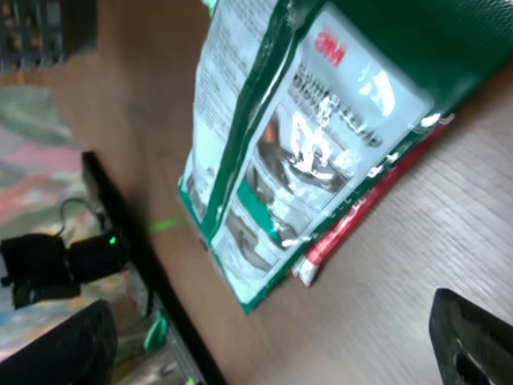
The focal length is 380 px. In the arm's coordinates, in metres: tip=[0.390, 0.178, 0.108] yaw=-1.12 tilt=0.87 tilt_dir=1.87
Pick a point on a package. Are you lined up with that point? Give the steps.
Package: at (341, 64)
Spot straight below the gripper: (463, 217)
Gap right in the picture ≈ -0.037 m
Gap up in the picture ≈ 0.064 m
Picture right, in the arm's axes = (cos(yaw), sin(yaw)) = (cos(-1.12), sin(-1.12)) = (0.436, -0.900)
Picture up, in the arm's axes = (-sin(yaw), cos(yaw)) = (0.900, 0.436)
Move = gap right × picture right + gap up × picture up = -0.037 × (0.436, -0.900) + 0.064 × (0.900, 0.436) = (0.041, 0.061) m
New position = tip + move = (0.390, 0.178) + (0.041, 0.061) = (0.431, 0.239) m
Distance to move = √(0.041² + 0.061²) = 0.073 m
Lined up (within 0.02 m)? 0.073 ≥ 0.02, so no
